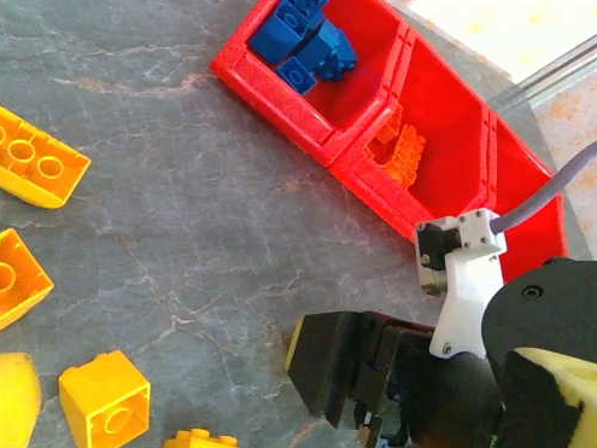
Quick one: depth of point (587, 75)?
=> 32.6 inches
20 inches — is point (57, 238) closer than that to the camera?
=> yep
Can you tell if point (122, 262) is closer to the camera than point (24, 377)?
=> nope
Can you tell how far point (549, 83) is from the camera?
=> 33.7 inches
Find the distance between point (204, 406) and the camera.
=> 10.5 inches
